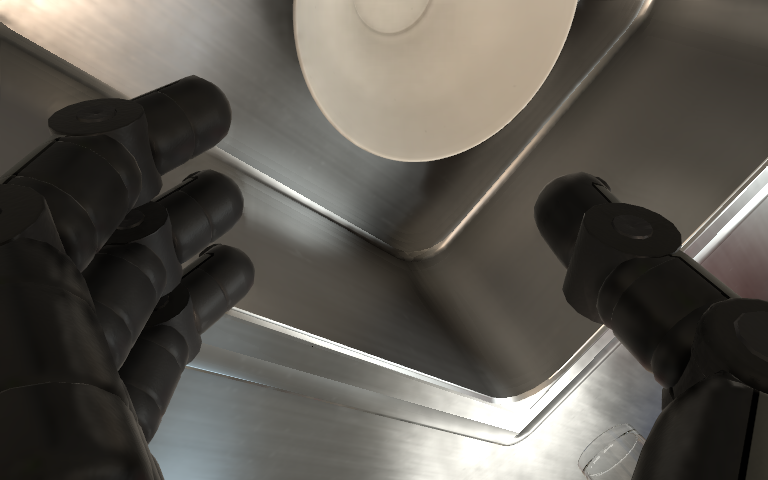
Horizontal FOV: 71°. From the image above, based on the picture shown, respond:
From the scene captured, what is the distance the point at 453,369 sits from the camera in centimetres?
39.8

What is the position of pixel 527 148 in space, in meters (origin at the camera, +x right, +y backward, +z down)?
(0.138, -0.519, -0.088)

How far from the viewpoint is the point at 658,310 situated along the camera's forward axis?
0.10 meters

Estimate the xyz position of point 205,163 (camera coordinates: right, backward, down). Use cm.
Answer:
(-12.1, -36.6, -5.2)

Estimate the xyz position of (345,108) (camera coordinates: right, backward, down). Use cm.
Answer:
(-2.4, -33.5, -8.1)

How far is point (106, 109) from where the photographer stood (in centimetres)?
9.8

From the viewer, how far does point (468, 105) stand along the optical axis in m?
0.38

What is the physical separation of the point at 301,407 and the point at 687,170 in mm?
340

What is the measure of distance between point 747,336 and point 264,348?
22.8 centimetres

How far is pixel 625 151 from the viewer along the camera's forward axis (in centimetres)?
45.9

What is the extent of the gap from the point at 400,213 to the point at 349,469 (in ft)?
0.73

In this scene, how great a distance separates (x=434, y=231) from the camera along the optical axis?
52.9 cm

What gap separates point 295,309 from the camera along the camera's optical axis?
11.71 inches

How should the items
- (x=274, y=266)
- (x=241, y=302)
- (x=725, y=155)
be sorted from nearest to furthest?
(x=241, y=302) < (x=274, y=266) < (x=725, y=155)

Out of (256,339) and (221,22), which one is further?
(221,22)

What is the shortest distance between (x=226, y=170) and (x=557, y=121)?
0.31 m

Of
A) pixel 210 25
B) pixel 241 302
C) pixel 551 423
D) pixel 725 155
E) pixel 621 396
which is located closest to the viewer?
pixel 241 302

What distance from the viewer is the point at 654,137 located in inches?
17.62

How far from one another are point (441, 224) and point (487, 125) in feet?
0.54

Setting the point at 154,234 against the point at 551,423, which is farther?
the point at 551,423

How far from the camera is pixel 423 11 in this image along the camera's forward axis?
389 mm

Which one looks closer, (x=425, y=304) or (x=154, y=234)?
(x=154, y=234)

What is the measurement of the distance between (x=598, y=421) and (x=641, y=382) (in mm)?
55
